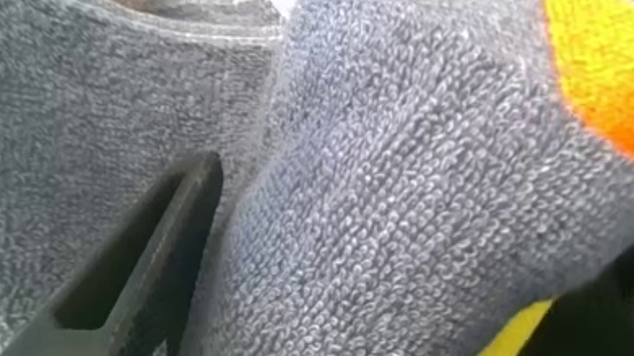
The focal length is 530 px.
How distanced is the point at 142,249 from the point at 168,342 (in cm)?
1.7

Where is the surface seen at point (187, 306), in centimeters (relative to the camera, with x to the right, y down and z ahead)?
(-2.5, 2.5, 10.4)

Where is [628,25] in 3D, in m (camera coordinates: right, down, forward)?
(0.047, -0.023, 0.076)

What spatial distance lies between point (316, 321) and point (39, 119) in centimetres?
8.7

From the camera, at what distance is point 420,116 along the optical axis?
0.081 metres

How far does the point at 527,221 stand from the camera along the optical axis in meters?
0.075

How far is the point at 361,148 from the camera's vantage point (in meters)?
0.087

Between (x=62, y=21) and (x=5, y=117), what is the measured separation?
26mm

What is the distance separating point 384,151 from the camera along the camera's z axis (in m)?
0.084

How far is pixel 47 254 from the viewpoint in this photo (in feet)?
0.427

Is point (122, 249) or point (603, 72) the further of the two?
point (122, 249)

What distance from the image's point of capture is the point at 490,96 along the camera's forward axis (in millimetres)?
76

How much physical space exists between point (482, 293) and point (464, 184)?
0.67 inches

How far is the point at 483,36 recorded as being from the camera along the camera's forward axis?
0.080m

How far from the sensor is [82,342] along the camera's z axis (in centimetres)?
7.9

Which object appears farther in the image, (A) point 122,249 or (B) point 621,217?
(A) point 122,249

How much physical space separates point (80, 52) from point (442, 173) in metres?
0.098

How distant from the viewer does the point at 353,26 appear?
9.3 centimetres

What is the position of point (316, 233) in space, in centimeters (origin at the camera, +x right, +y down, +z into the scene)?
(0.0, 0.9, 8.9)

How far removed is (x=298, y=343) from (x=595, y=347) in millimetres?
116
